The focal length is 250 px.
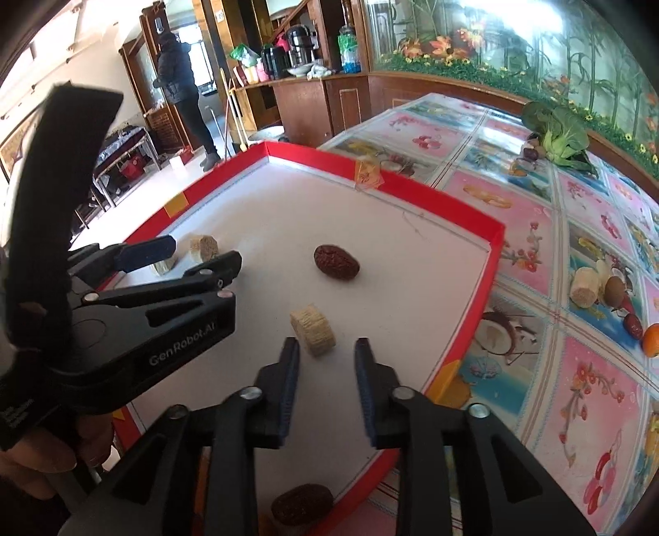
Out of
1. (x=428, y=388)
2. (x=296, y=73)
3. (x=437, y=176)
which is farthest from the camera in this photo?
(x=296, y=73)

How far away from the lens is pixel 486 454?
45mm

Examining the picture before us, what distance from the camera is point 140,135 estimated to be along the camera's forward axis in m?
2.150

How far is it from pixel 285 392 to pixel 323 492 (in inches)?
2.06

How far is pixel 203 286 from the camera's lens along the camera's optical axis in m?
0.109

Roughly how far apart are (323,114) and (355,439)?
146.1 cm

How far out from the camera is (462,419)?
0.064 m

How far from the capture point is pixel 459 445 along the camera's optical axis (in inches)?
2.30

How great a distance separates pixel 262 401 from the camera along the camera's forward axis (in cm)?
7.4

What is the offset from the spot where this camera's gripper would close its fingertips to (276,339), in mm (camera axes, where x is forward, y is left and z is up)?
(5, 29, 3)

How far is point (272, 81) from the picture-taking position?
3.729ft

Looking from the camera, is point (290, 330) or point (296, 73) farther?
point (296, 73)

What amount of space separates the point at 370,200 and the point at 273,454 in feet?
0.623

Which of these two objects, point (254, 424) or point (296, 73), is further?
point (296, 73)

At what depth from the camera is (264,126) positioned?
5.521 ft

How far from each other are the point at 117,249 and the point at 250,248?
0.321ft

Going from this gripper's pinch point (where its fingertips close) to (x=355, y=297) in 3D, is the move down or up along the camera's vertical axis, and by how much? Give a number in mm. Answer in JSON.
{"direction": "up", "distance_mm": 25}

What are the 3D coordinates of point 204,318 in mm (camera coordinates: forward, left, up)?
(87, 46, -15)

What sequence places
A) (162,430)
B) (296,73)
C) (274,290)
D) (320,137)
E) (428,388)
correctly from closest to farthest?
(162,430)
(428,388)
(274,290)
(296,73)
(320,137)

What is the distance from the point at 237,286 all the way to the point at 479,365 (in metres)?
0.155

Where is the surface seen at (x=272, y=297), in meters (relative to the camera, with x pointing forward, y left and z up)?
(0.152, 0.033, -0.011)

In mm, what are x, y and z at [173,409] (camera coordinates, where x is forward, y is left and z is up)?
(63, 50, -42)

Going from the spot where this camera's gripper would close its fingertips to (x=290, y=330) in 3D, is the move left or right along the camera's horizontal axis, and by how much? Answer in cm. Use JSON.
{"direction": "left", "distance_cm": 2.1}

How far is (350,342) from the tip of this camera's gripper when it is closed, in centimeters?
1.2

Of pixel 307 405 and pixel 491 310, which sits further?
pixel 491 310

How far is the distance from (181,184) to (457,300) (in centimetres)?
258.6

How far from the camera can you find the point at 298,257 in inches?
6.66
